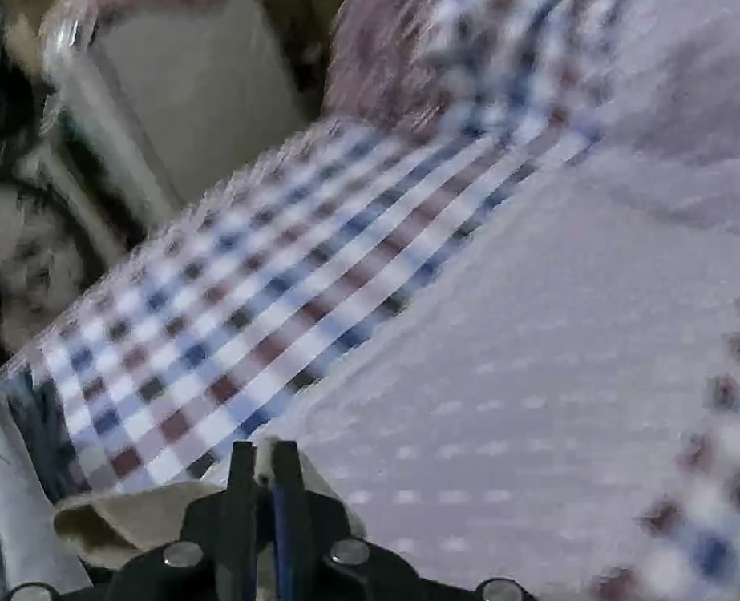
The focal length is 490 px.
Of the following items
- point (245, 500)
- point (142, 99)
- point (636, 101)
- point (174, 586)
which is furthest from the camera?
point (142, 99)

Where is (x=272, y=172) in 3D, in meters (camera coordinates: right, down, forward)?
(-0.108, -0.148, 0.548)

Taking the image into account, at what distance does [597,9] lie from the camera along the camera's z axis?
0.423 metres

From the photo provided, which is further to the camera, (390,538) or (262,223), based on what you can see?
(262,223)

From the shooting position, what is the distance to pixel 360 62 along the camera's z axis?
0.582 meters

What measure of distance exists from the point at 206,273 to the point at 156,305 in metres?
0.056

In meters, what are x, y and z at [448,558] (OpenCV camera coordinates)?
(0.050, 0.141, 0.248)

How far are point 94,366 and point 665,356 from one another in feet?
1.514

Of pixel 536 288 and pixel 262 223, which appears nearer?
pixel 536 288

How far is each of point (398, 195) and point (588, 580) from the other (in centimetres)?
37.0

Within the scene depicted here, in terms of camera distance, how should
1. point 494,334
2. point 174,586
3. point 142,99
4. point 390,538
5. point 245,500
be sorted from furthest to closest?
point 142,99
point 494,334
point 390,538
point 245,500
point 174,586

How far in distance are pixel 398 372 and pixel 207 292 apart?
19.8 centimetres

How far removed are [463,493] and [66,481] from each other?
0.939ft

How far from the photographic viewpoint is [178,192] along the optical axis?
87.6 centimetres

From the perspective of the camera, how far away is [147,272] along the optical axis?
46.3cm

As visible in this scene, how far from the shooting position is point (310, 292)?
408mm

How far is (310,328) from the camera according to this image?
14.97 inches

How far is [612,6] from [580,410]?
42.2cm

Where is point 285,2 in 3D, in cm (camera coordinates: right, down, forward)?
(-14.3, -62.2, 88.0)

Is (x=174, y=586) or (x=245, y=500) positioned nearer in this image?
(x=174, y=586)

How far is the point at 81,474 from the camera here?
0.308 meters

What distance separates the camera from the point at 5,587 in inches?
6.20

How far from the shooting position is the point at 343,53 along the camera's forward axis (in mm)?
609
